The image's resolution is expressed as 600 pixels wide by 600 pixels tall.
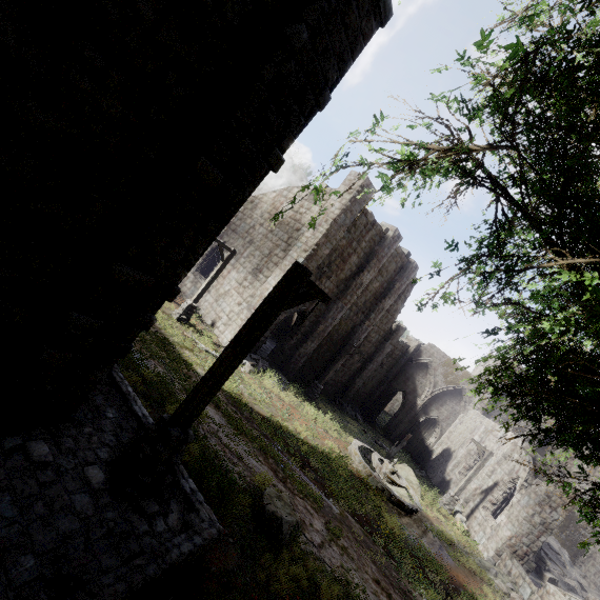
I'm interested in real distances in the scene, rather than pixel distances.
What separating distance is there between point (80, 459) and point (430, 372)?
3237cm

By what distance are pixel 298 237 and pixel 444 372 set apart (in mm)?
22086

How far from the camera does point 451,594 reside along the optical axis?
11809mm

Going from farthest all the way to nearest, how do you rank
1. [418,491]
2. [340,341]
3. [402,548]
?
[340,341], [418,491], [402,548]

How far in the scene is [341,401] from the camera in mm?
28553

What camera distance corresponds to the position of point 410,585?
1052 centimetres

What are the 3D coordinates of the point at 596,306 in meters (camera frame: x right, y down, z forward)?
(0.98, 0.02, 1.14)

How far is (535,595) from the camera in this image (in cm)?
1501

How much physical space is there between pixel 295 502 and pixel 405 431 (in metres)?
26.5

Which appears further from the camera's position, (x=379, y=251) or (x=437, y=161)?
(x=379, y=251)

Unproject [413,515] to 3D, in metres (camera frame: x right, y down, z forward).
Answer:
(5.24, 10.00, 16.07)

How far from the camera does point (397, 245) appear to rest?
22.9 m

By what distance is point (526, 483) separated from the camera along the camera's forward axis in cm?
2047

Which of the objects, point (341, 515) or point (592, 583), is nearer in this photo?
point (341, 515)

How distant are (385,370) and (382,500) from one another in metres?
18.3

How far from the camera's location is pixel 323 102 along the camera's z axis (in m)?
5.81

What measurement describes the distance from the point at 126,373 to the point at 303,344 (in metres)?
13.5

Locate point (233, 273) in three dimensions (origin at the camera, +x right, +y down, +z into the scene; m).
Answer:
(-4.41, -1.78, 21.92)

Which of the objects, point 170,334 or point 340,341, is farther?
point 340,341

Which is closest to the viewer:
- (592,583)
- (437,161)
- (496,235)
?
(437,161)

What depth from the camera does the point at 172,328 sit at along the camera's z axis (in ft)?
50.5

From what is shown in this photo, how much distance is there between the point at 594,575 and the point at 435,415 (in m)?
16.5

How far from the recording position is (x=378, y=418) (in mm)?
40052
